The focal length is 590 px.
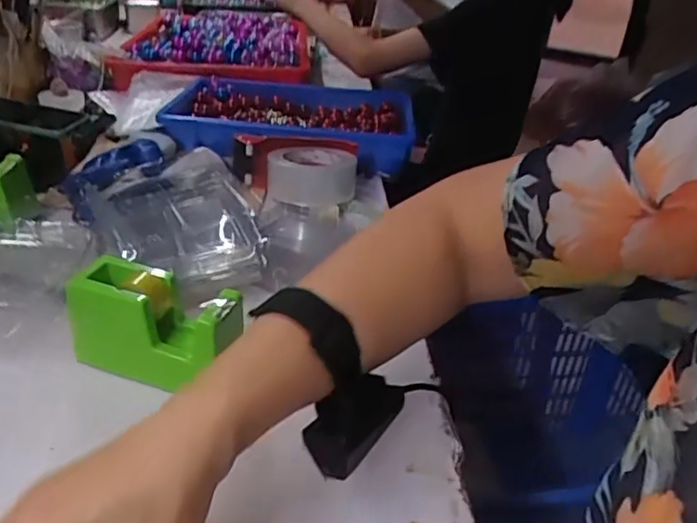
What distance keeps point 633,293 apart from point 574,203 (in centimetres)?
6.5

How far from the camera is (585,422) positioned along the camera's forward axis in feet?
4.669

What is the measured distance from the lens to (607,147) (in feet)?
1.024

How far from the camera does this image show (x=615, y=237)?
0.307 metres

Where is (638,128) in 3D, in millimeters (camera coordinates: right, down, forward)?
(142, -65, 299)

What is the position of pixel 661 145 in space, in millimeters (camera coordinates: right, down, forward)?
(146, -54, 287)

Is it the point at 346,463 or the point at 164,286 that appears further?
the point at 164,286

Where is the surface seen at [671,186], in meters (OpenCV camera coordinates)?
(0.148, -0.035, 0.280)

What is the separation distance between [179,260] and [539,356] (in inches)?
38.19

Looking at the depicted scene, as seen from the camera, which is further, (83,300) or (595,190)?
(83,300)

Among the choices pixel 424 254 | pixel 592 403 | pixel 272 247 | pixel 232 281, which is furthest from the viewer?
pixel 592 403

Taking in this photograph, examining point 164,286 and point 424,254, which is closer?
point 424,254

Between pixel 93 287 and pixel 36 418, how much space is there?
0.333 feet

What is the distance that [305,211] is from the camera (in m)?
0.694

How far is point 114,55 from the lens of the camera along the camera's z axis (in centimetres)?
94.3

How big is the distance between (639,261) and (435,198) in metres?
0.126

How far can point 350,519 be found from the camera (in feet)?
1.189

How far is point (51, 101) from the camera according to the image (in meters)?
0.833

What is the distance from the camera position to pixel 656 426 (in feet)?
0.864

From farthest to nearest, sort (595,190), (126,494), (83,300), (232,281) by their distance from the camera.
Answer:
(232,281) → (83,300) → (595,190) → (126,494)

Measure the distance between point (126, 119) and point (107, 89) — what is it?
118 mm

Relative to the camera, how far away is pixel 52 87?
0.846 meters

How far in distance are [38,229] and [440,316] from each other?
43.0cm
